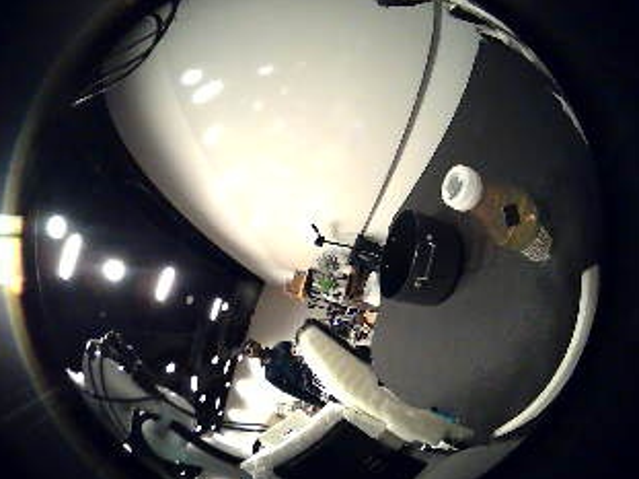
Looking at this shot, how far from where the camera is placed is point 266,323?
18.561 feet

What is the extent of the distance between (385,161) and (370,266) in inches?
43.30

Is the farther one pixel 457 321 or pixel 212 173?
pixel 212 173

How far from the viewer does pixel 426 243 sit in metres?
0.307

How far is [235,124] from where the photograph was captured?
67.2cm

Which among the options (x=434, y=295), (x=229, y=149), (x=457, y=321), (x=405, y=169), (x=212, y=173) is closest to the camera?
(x=457, y=321)

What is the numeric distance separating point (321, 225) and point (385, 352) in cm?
103.8

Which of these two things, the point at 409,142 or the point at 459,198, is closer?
the point at 459,198

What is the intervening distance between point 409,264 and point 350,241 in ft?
2.926

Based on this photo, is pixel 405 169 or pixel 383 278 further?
pixel 405 169

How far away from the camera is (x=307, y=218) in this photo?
1.335 meters

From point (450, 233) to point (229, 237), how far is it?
2977 mm

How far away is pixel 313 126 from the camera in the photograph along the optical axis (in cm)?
61.8

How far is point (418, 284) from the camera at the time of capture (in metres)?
0.314

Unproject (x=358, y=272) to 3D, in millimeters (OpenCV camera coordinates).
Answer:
(401, 339, 1590)

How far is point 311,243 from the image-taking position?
1745 millimetres

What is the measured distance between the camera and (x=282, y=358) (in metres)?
1.313

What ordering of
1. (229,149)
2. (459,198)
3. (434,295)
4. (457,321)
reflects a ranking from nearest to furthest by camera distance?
(459,198) → (457,321) → (434,295) → (229,149)

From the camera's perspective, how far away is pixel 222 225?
2147mm

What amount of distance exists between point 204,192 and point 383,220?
5.771ft

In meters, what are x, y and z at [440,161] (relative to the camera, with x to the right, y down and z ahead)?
(0.458, -0.296, 0.465)

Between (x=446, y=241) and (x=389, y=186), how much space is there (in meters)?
0.572

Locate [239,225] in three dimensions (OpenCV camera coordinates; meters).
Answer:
(-1.031, -0.185, 1.910)
